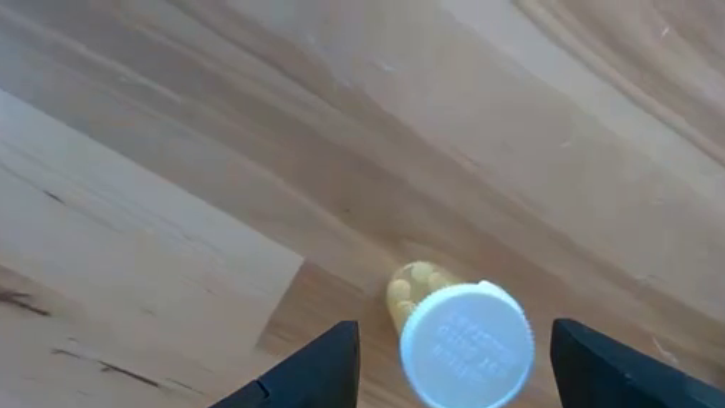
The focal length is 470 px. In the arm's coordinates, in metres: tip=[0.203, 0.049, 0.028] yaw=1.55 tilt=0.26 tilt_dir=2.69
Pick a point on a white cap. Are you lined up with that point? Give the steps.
White cap: pixel (464, 337)
Going straight down, the gripper lands at: (464, 337)
Gap right in the image ≈ -0.004 m
Gap up in the image ≈ 0.005 m
Image right, in the arm's axes = (cos(yaw), sin(yaw)) = (cos(1.55), sin(1.55)) = (0.021, 1.000)
Image up, in the arm's axes = (-sin(yaw), cos(yaw)) = (-1.000, 0.021)
Move = gap right * image right + gap up * image up = -0.004 * (0.021, 1.000) + 0.005 * (-1.000, 0.021) = (-0.005, -0.004) m
Goal = tip + move = (0.203, 0.049) + (-0.005, -0.004) = (0.198, 0.045) m
Length of the move = sqrt((-0.005)^2 + (-0.004)^2) = 0.006 m
Lined up (within 0.02 m)? 0.006 < 0.02, so yes
